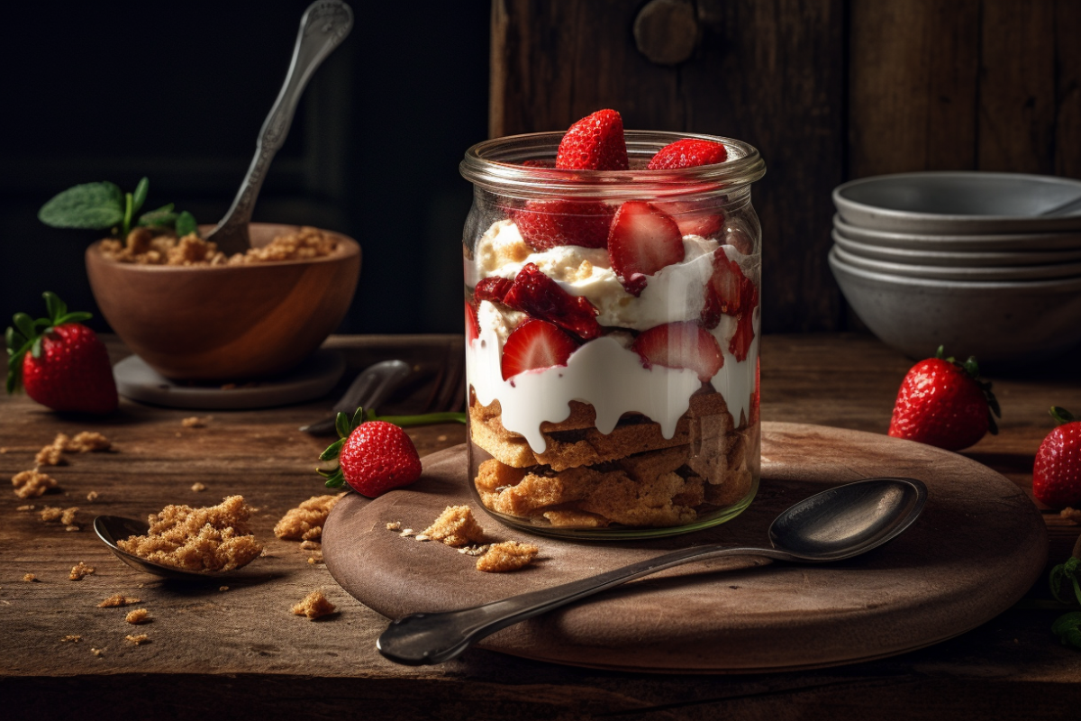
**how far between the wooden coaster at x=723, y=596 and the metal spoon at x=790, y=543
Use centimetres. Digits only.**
3.9

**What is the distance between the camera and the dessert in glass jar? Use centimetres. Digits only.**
50.4

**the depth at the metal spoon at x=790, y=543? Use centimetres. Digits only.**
50.8

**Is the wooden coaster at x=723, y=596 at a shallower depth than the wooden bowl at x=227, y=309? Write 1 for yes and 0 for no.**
1

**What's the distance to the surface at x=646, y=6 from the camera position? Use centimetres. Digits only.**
83.1

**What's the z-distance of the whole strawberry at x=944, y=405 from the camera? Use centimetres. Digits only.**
62.5

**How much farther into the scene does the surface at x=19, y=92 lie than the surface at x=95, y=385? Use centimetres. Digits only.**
20.7

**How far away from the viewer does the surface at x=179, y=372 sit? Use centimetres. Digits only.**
73.2

